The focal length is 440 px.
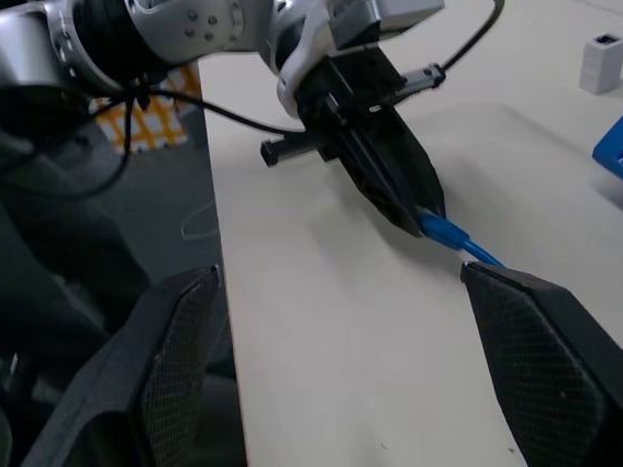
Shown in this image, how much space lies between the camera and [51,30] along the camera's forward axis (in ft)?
0.839

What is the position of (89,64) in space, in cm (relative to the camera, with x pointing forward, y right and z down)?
(26.3, -13.8, -10.5)

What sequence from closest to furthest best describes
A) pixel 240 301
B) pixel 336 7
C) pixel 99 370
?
1. pixel 99 370
2. pixel 336 7
3. pixel 240 301

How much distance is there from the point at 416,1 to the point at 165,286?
0.160 metres

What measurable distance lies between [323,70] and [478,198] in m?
0.120

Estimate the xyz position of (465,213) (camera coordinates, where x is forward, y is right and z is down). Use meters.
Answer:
(0.257, 0.090, -0.012)

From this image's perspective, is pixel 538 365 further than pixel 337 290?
No

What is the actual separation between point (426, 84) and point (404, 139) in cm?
4.7

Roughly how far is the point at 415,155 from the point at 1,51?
247 millimetres

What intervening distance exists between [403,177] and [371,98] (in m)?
0.044

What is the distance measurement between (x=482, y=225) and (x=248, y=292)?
0.143m

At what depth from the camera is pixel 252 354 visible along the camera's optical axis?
0.234m

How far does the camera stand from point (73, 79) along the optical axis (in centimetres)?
26.9

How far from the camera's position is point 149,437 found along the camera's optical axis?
0.059 m

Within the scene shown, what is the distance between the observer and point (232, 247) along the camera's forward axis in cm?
29.7

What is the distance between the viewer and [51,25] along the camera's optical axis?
25.5 centimetres

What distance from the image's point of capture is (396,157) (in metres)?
0.221

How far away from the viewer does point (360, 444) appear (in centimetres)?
18.9

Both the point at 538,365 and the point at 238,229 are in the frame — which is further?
the point at 238,229

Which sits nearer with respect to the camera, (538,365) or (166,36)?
(538,365)

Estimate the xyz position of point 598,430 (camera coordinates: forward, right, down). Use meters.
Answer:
(0.058, 0.039, 0.026)

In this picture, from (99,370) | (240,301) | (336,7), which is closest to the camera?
(99,370)

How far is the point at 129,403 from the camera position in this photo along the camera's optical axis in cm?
5.7
